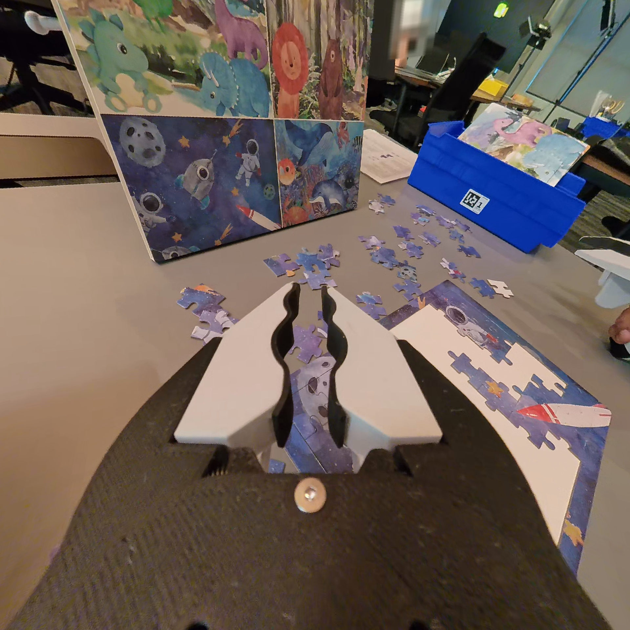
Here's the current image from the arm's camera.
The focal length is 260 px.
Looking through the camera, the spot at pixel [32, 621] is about 4 centimeters away.
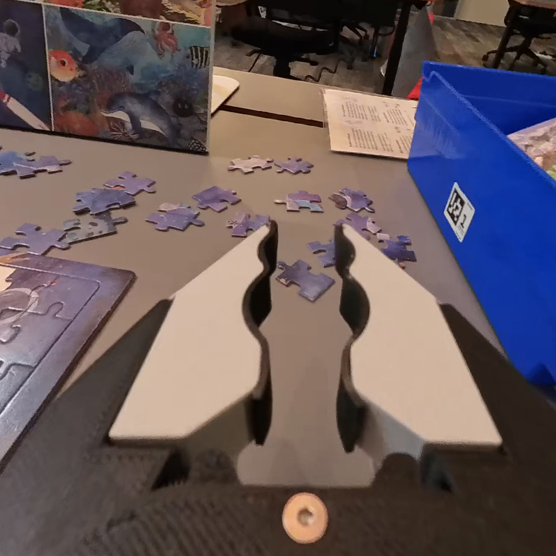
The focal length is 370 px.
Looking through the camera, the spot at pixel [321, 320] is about 23 centimeters away.
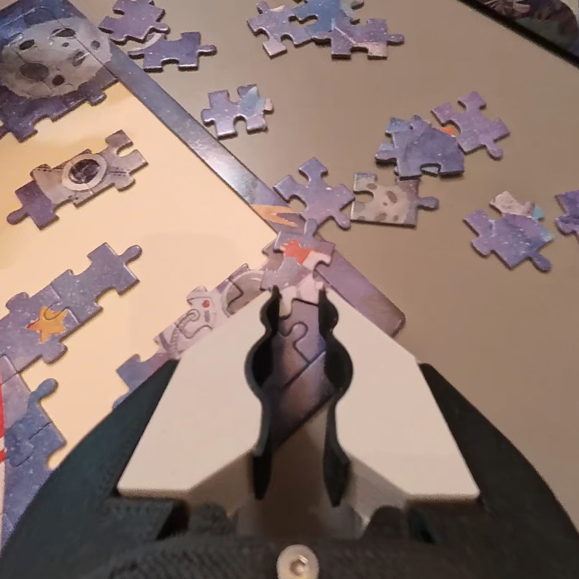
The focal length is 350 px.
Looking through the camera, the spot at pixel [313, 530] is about 12 centimeters away.
